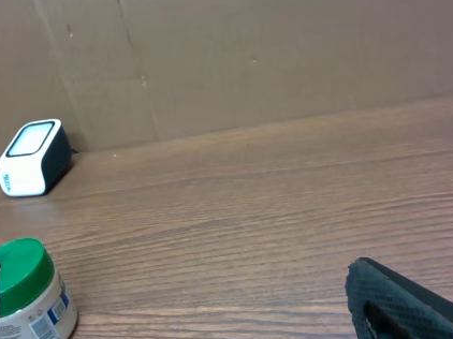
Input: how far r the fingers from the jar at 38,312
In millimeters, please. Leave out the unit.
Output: 236
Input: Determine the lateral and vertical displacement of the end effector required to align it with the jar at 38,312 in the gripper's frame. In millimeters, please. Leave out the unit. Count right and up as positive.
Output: (-115, -164)
